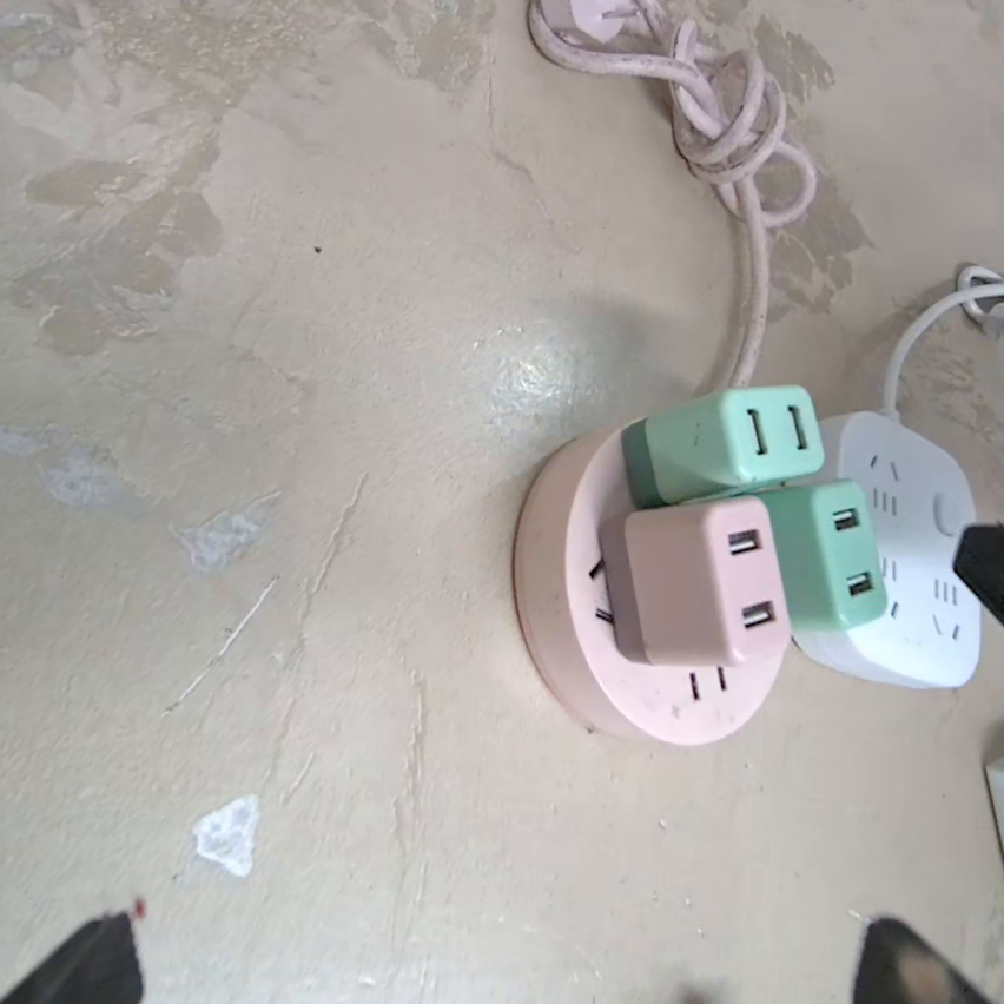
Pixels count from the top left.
**To grab the plug at (727, 442) from the side while staying clear of the white power strip at (916, 643), approach from its right or left side, camera's view?**
Left

**If someone at the camera is told to take the rightmost of the two, which do they pick, the plug at (727, 442) or the white power strip at (916, 643)?**
The white power strip

